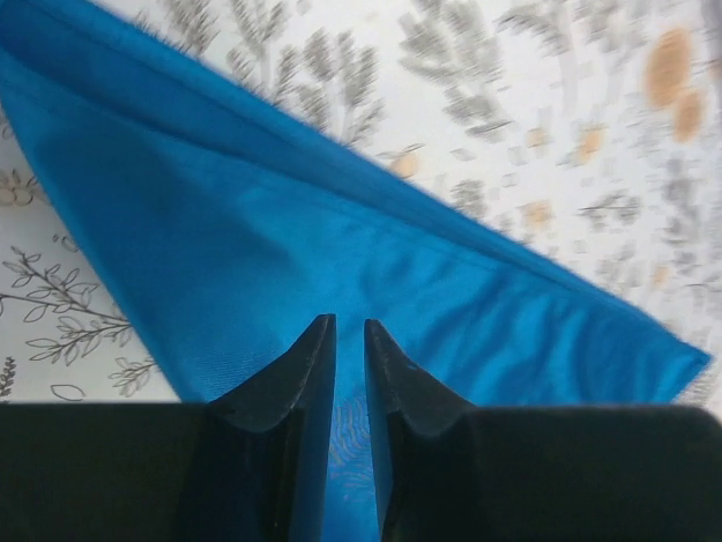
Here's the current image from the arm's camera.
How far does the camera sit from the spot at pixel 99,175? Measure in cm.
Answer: 12.8 centimetres.
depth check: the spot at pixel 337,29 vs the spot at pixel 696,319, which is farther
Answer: It would be the spot at pixel 696,319.
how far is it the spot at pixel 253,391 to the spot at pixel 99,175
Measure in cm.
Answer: Around 8.6 centimetres, point to point.
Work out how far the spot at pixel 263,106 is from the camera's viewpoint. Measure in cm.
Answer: The camera is 14.6 centimetres from the spot at pixel 263,106.
